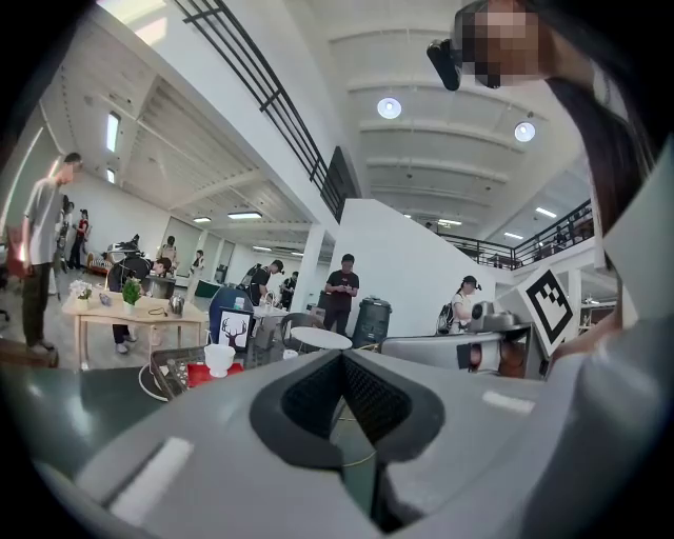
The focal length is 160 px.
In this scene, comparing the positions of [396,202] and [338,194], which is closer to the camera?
[338,194]

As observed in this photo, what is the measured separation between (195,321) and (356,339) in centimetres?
237.6

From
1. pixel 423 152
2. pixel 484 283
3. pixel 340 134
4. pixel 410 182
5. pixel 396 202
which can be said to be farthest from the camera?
pixel 396 202

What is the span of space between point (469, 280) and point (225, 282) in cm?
703.6

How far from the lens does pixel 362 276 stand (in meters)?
3.353

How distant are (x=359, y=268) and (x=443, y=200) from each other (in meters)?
4.774

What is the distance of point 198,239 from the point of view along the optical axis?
4.659 metres

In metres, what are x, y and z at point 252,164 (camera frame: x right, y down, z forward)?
(-1.316, -1.613, 1.989)

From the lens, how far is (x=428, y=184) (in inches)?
195.25

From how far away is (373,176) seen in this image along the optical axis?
17.643 feet

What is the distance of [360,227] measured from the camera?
365.3 cm

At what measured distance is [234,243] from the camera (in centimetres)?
549.5

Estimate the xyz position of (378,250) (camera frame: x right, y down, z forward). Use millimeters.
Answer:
(879, -442, 3406)

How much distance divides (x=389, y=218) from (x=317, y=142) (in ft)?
7.524

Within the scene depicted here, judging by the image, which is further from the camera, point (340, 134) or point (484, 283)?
point (340, 134)

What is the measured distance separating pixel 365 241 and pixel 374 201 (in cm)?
113.8

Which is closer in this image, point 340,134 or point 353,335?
point 353,335

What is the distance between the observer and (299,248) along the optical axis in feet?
17.823

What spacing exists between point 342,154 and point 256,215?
2822 mm

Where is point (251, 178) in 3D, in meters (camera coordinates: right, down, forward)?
(-1.363, -1.436, 2.098)

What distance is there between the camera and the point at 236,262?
5.599 meters

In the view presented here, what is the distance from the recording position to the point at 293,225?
392.5cm

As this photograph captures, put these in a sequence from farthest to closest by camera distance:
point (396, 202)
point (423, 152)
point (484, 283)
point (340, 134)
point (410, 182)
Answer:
point (396, 202)
point (410, 182)
point (423, 152)
point (340, 134)
point (484, 283)
